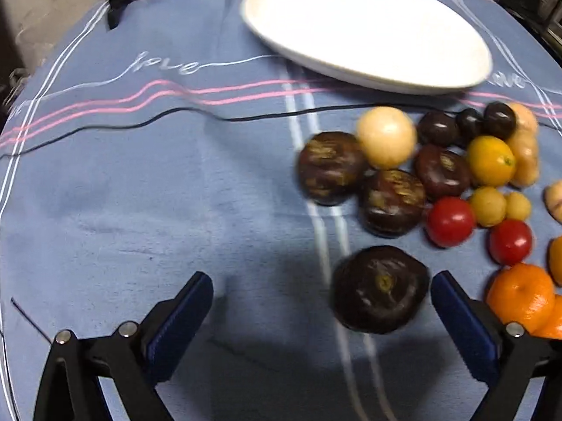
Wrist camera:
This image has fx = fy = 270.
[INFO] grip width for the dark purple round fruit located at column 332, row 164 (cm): 3.9
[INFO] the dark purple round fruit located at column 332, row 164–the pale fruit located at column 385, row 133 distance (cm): 3.8
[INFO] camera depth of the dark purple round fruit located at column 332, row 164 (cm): 14.1
